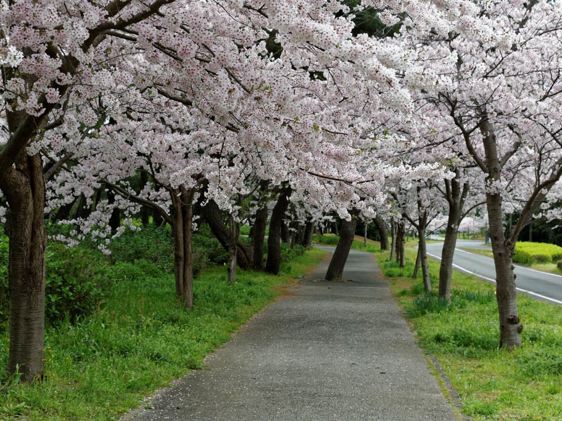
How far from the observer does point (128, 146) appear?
952 centimetres

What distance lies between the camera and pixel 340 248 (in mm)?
21167

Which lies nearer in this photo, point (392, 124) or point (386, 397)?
point (386, 397)

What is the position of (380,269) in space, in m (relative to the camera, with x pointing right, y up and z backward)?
(5.13, -3.03, -28.97)

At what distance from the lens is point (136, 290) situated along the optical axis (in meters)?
13.1

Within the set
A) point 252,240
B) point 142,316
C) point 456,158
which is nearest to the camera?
point 456,158

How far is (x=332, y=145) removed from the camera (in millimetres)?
6690

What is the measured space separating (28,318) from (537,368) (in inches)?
245

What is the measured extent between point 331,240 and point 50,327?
54.2 metres

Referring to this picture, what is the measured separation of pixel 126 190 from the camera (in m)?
11.8

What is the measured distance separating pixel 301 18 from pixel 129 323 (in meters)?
6.22

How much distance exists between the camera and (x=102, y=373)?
249 inches

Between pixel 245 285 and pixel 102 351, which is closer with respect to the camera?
pixel 102 351

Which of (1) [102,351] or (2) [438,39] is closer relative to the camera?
(1) [102,351]

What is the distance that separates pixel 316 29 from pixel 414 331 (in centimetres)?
794

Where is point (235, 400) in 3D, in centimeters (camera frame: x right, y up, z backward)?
(-48, -202, -596)

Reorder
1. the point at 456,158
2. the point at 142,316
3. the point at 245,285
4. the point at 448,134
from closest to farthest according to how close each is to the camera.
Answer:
the point at 456,158 → the point at 142,316 → the point at 448,134 → the point at 245,285

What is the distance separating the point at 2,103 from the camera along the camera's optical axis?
6.64 metres

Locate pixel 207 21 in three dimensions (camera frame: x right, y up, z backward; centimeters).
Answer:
(-68, 176, -522)

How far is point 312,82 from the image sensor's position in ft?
22.4

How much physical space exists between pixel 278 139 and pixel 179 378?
126 inches

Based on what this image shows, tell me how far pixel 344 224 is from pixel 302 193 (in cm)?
1324

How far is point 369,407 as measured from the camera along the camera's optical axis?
581 centimetres
